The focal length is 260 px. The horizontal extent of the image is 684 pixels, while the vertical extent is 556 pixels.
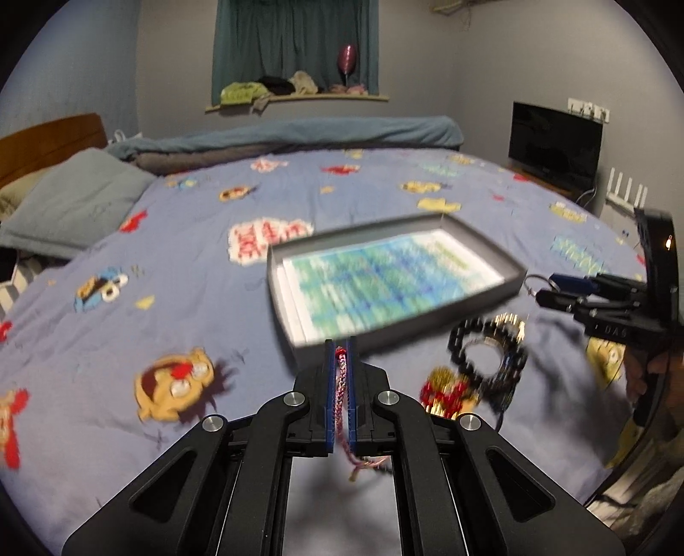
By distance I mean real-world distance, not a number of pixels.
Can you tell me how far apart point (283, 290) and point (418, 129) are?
1.22 meters

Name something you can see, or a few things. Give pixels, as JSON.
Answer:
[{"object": "thin braided pink-and-red cord bracelet", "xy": [342, 385]}]

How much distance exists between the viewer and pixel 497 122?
4.999 feet

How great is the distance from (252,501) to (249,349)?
226 millimetres

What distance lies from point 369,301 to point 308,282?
0.08m

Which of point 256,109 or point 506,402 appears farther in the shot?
point 256,109

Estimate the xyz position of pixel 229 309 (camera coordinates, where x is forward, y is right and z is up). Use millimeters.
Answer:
(292, -133, -31)

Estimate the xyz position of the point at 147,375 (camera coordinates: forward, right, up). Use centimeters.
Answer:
(20.0, -19.6, -9.4)

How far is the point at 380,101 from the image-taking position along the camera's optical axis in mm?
2008

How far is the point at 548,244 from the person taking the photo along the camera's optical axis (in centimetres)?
39.5

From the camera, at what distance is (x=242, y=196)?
0.62 meters

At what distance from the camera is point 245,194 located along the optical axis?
2.062ft

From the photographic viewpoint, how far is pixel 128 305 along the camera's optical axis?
282mm

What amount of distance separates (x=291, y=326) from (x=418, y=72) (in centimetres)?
272.5

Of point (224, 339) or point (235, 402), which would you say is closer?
point (235, 402)

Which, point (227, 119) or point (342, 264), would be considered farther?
point (227, 119)

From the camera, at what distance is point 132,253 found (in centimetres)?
38.7

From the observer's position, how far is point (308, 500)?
132 mm
